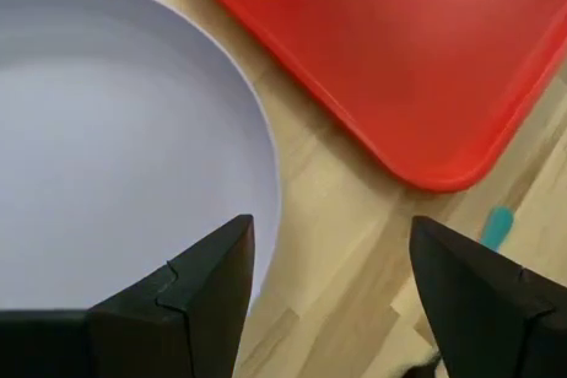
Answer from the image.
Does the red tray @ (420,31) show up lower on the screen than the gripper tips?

no

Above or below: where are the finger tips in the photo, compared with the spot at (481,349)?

above

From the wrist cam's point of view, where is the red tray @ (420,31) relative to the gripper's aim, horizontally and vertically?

8.9cm right, 5.0cm up

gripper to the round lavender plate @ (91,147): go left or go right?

left

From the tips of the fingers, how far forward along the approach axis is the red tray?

25.9cm

